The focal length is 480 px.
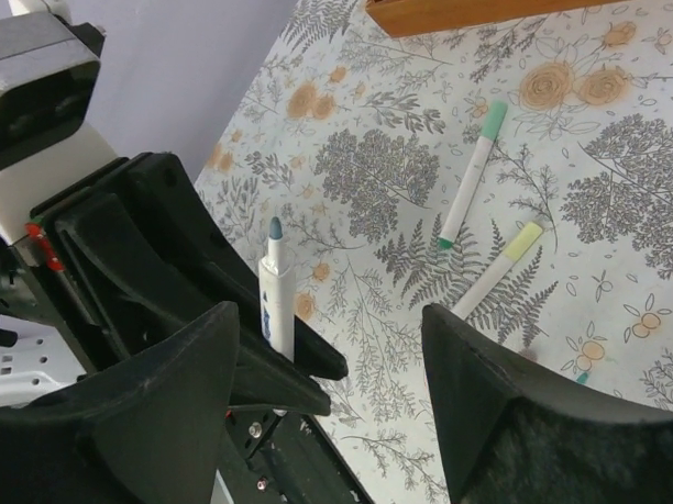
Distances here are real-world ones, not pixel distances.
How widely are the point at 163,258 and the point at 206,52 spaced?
506 millimetres

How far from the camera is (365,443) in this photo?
1.274 ft

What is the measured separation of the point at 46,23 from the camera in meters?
0.153

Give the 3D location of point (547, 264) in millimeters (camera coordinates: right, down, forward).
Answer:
(145, 8, 329)

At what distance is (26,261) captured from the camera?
0.552 feet

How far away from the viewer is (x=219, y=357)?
11.9 centimetres

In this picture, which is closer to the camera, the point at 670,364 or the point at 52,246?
the point at 52,246

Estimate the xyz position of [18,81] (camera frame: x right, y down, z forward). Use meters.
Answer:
(-0.092, -0.049, 0.136)

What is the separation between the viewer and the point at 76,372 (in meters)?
0.390

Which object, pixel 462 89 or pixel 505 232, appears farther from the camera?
pixel 462 89

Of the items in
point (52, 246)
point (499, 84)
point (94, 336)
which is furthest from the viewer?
point (499, 84)

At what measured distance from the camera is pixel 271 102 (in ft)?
1.937

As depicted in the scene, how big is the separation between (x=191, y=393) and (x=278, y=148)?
0.487 m

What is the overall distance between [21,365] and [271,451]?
230 mm

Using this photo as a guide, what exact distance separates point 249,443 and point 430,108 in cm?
36.0

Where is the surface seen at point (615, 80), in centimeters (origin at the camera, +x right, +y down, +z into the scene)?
(19.2, -11.8, 32.9)

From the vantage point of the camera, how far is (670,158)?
0.297 metres

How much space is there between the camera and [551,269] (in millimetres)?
326

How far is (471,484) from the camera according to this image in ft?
0.305

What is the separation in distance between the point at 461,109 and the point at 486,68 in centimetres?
3.8

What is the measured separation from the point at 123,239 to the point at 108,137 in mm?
515

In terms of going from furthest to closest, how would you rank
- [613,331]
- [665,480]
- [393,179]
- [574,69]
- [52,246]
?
[393,179] → [574,69] → [613,331] → [52,246] → [665,480]

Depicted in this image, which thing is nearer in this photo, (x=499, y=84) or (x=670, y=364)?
(x=670, y=364)
